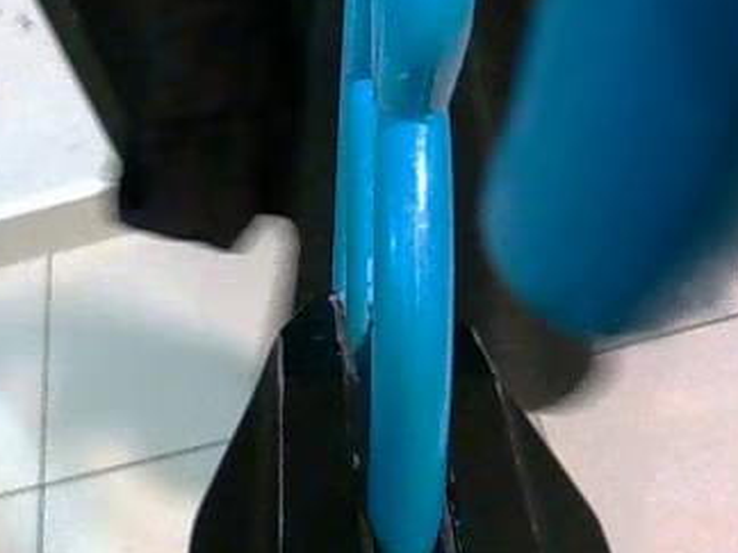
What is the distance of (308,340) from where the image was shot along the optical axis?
8.5 centimetres

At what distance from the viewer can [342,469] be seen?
0.07 m

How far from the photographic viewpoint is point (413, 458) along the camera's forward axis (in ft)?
0.23

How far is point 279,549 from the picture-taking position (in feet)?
0.22

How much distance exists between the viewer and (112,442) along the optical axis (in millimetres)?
975

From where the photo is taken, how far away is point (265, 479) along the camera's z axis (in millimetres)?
72

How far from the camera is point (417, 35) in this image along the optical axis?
2.56 inches

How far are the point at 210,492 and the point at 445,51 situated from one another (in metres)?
0.04

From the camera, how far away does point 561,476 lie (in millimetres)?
79

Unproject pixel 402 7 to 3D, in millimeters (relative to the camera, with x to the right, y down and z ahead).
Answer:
(2, -19, 65)

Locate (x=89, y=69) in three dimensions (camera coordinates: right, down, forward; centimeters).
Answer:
(-30.0, -22.3, 95.7)

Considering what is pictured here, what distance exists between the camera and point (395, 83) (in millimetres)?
66

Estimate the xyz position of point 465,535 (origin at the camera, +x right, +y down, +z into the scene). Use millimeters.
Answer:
(7, 19, 71)
